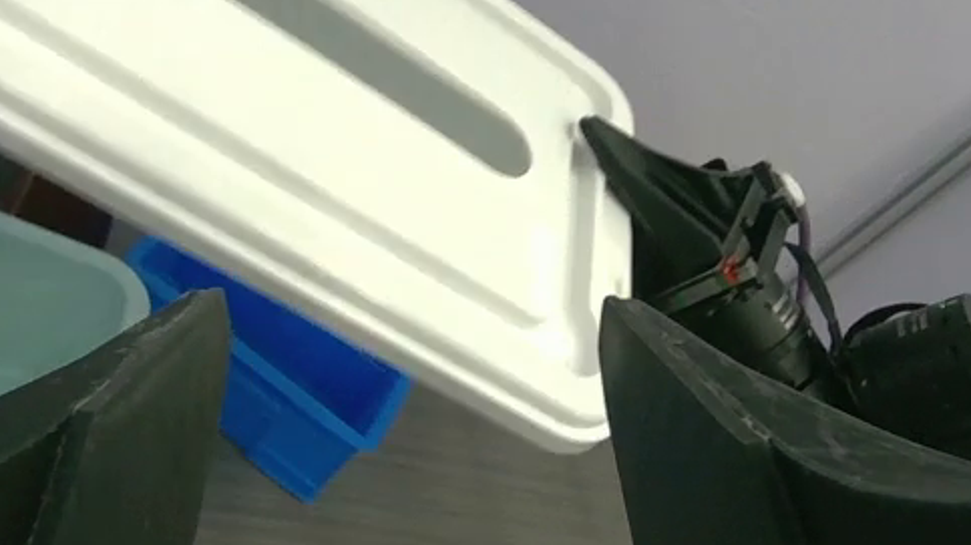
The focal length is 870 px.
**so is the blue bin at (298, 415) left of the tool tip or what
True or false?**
True

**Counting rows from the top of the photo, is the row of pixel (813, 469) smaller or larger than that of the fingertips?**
Larger

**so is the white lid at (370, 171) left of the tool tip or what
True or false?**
True

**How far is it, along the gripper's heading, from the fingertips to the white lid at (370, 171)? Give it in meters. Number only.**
0.120

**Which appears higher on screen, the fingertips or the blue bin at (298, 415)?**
The fingertips

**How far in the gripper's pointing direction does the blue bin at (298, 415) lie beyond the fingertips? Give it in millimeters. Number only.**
169

